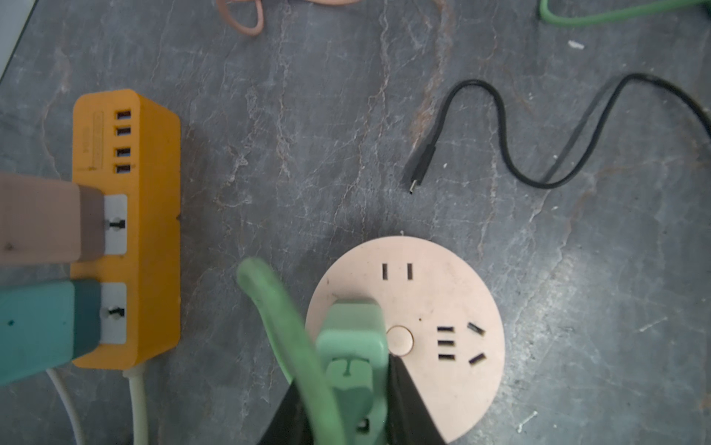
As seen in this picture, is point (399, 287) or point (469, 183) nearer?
point (399, 287)

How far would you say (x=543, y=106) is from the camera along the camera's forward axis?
14.7 cm

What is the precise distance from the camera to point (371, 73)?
0.16 metres

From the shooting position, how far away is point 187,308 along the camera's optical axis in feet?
0.57

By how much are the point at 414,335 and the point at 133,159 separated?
18.9 centimetres

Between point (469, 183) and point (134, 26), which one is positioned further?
point (134, 26)

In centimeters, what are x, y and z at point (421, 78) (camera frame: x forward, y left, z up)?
(15.8, -4.4, 8.7)

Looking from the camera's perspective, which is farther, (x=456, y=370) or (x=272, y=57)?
(x=272, y=57)

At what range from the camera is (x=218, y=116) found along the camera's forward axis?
17.7cm

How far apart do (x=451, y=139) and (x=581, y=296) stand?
11.2 cm

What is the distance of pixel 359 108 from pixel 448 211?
84mm

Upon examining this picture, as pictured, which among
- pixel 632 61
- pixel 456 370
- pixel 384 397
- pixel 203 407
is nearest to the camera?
pixel 384 397

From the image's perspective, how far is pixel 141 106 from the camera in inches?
6.02

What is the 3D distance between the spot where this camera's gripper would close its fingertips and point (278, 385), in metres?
0.10

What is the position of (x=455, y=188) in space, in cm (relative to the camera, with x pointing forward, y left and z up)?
(15.3, -6.3, 2.1)

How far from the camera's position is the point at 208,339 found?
0.17 meters

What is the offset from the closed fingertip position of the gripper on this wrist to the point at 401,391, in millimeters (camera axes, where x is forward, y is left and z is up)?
(-24, -14, 8)

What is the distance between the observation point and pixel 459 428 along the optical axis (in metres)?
0.12

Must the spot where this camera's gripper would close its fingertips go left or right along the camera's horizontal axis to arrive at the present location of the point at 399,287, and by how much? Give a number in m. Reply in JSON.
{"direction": "right", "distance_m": 0.024}

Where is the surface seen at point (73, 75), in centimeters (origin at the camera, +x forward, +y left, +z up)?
(19.5, 22.0, 11.2)

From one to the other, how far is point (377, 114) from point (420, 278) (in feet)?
0.33

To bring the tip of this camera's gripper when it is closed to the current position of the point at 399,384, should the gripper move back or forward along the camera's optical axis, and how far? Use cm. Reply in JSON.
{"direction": "back", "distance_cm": 2.1}

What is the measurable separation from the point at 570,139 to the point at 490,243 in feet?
0.24

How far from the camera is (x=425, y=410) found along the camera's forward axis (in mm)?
64

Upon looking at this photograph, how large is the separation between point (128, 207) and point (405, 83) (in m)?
0.18

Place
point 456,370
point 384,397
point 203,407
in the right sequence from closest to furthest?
point 384,397
point 456,370
point 203,407

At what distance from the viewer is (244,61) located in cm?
17.5
